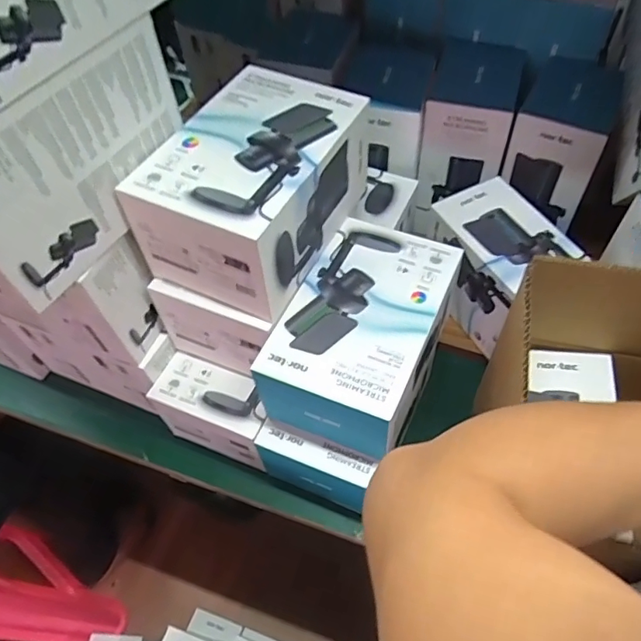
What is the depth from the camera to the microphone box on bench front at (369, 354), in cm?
58.6
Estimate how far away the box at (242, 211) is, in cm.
54.2
